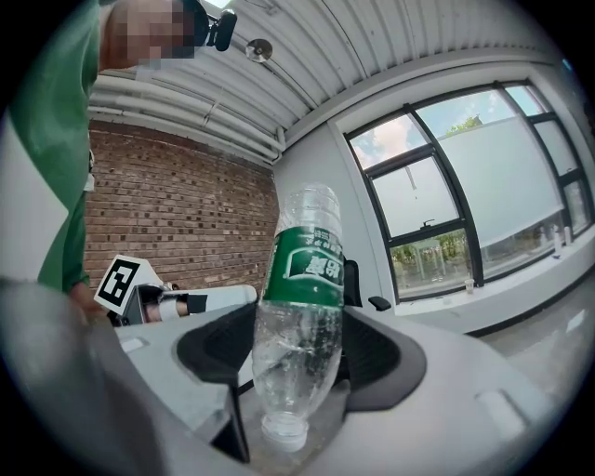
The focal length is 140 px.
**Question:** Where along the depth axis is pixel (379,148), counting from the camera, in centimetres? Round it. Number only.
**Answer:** 138

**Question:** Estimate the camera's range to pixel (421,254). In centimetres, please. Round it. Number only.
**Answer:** 116

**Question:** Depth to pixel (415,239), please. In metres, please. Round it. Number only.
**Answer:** 1.18

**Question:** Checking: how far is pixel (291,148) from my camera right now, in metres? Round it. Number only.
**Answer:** 1.83

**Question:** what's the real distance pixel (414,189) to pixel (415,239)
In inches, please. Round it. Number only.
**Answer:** 21

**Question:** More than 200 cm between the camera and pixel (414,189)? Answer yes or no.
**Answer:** No.

